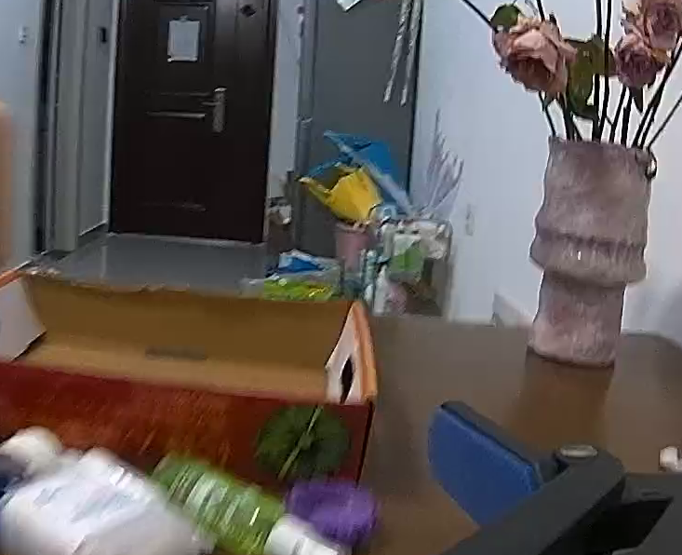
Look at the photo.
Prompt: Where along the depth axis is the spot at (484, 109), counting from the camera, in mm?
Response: 2029 millimeters.

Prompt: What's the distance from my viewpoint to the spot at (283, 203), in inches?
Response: 172 inches.

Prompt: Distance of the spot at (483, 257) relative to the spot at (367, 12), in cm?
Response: 168 centimeters.

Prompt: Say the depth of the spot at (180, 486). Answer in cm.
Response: 37 centimeters.

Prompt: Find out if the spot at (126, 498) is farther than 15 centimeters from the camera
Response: Yes.

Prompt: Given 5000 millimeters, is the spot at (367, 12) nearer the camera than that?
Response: Yes.

